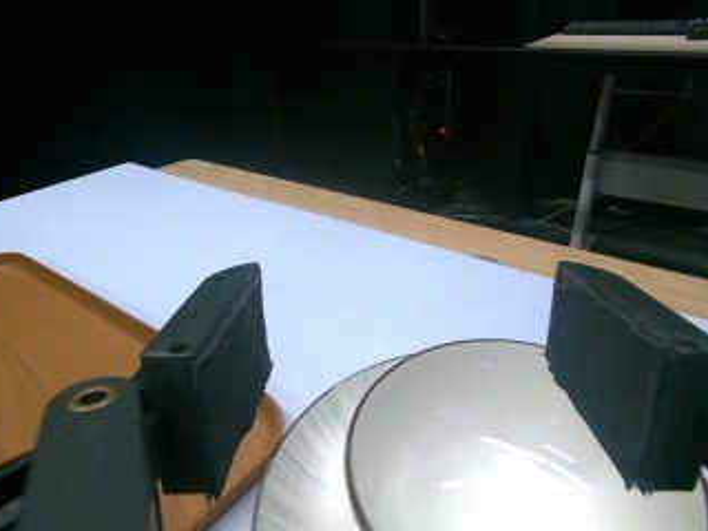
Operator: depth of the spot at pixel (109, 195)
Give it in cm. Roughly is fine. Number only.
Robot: 60
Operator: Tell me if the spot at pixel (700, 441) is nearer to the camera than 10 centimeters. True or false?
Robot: true
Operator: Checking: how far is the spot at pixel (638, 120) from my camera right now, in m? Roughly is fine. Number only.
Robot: 1.56
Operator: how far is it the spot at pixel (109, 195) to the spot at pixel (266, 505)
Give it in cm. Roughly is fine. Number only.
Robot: 52
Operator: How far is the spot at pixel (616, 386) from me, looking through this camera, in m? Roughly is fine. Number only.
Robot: 0.08
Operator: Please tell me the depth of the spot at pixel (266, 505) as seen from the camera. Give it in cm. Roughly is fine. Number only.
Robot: 20
